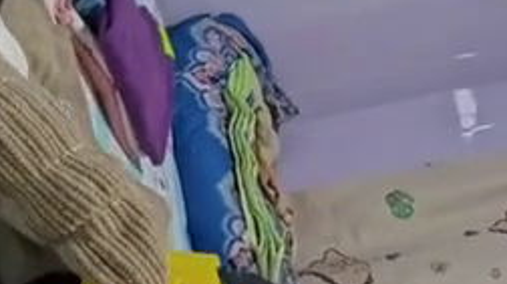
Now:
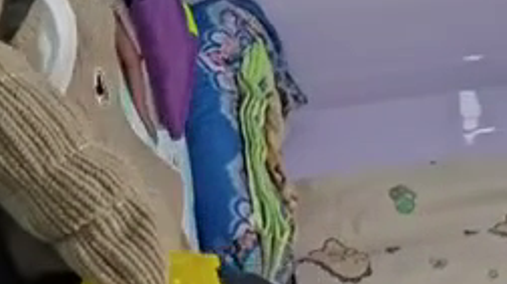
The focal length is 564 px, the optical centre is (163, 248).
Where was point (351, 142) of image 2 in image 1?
[344, 150]
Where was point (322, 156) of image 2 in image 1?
[317, 166]
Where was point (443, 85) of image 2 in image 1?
[436, 85]
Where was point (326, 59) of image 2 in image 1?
[315, 68]
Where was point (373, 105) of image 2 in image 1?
[364, 112]
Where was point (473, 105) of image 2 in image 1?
[469, 103]
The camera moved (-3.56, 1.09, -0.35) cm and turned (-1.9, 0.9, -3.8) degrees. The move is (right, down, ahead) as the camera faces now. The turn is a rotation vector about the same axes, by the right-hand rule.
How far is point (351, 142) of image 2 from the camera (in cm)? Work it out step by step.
Same point in image 1: (344, 150)
Lens distortion: too large to triangulate
Estimated depth ≈ 215.8 cm
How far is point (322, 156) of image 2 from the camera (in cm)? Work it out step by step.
Same point in image 1: (317, 166)
Lens distortion: too large to triangulate
Estimated depth ≈ 213.7 cm
